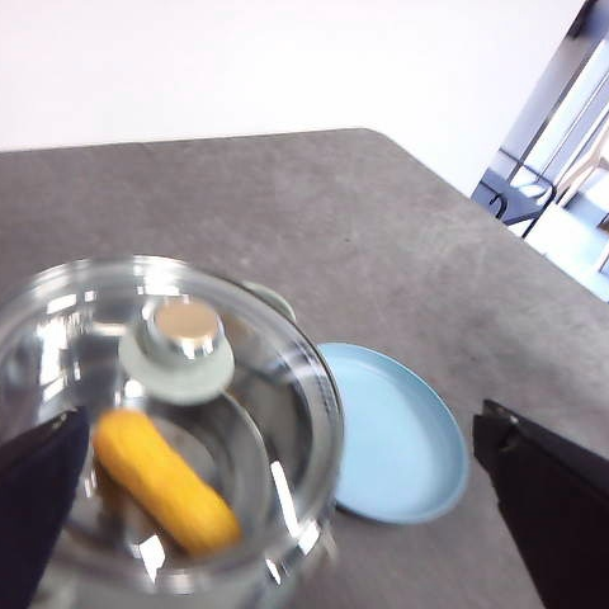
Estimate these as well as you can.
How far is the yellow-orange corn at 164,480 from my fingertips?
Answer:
0.273 metres
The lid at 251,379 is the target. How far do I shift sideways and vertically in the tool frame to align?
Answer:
0.027 metres left, 0.148 metres down
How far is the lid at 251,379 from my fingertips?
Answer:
0.336 metres
